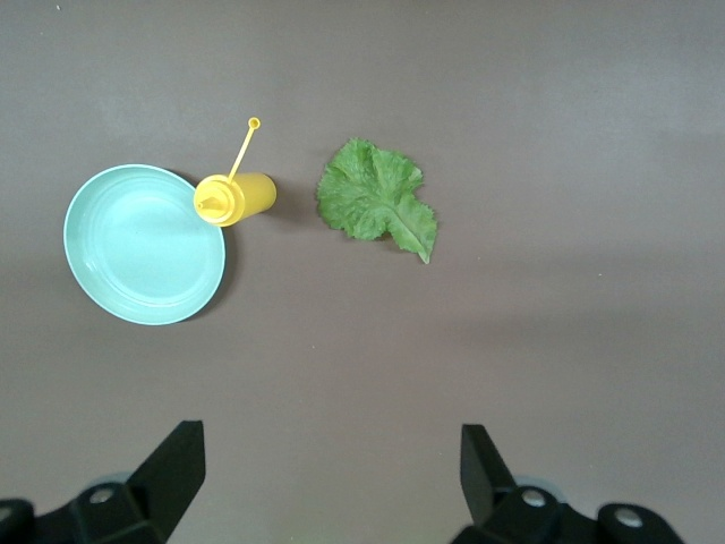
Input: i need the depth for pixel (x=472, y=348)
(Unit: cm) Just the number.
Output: 57.9
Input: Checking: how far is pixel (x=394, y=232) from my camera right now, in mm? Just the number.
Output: 529
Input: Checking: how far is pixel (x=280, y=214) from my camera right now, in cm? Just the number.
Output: 54.6
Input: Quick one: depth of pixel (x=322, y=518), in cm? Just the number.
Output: 64.7
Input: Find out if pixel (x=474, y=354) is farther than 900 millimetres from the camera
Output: no
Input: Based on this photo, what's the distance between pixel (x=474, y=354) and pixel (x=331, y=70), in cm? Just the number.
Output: 39.5
